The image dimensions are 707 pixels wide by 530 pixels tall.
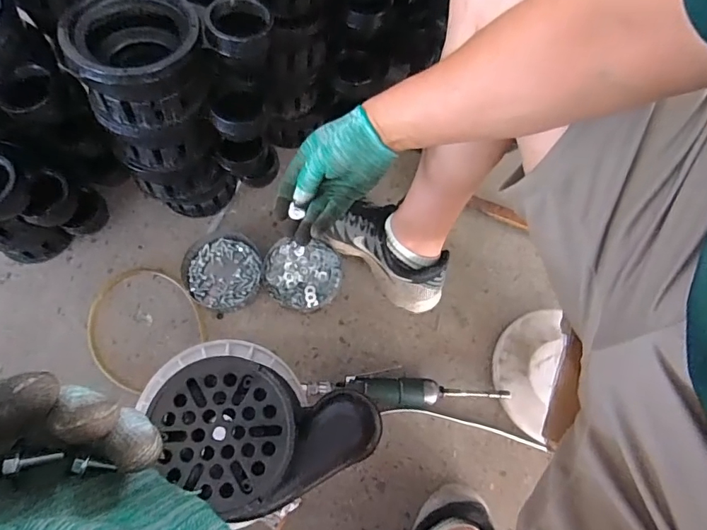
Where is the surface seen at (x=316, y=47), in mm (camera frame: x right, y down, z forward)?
(-55, -317, 643)

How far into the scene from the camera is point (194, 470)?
38.1 cm

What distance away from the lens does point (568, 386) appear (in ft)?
1.595

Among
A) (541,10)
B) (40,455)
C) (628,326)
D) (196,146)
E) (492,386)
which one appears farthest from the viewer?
(492,386)

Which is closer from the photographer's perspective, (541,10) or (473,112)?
(541,10)

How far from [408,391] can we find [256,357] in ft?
0.904

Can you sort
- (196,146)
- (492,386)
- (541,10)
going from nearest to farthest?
(541,10) < (196,146) < (492,386)

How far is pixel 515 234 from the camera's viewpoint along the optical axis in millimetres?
793

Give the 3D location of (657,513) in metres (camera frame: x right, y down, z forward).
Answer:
(0.198, 0.163, 0.299)

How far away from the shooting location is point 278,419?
1.332 feet

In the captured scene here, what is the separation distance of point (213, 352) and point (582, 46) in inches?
17.87

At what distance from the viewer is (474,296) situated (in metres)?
0.765

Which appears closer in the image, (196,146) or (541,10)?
(541,10)

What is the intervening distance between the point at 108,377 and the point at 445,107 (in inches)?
24.87

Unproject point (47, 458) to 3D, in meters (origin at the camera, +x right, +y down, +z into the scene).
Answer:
(-0.117, 0.073, 0.163)

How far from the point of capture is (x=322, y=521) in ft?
2.111

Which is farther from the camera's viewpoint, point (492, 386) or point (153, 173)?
point (492, 386)

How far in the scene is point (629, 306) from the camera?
385 mm

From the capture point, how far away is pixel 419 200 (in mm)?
604

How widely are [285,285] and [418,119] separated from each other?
1.286ft

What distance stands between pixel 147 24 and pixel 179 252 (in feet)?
1.201

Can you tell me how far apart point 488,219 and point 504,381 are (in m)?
0.282

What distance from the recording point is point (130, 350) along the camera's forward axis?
2.304ft
